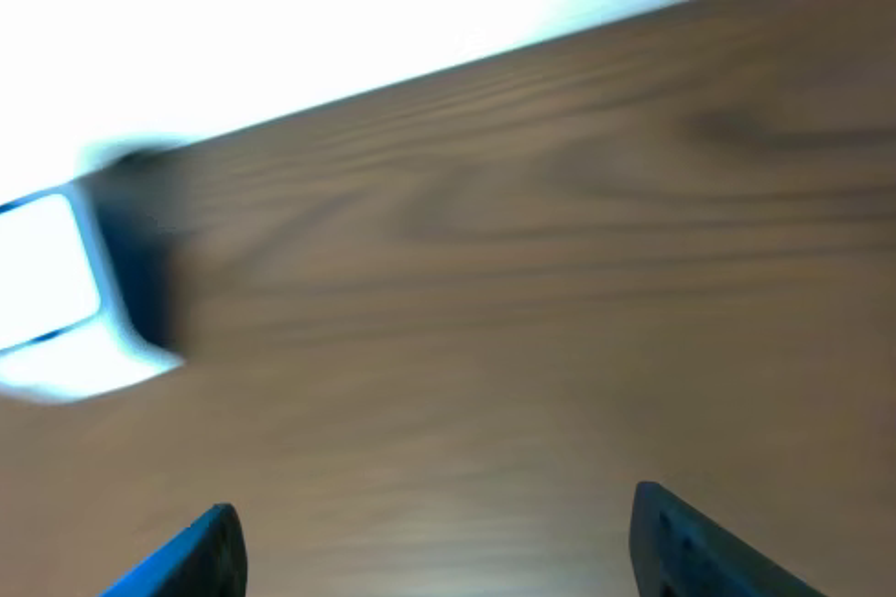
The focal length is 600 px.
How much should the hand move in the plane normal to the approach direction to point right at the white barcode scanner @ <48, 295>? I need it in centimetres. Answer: 21.5cm left; 5.4cm down
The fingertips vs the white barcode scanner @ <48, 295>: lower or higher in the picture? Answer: lower
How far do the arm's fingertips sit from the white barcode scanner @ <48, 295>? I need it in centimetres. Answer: roughly 32.9cm
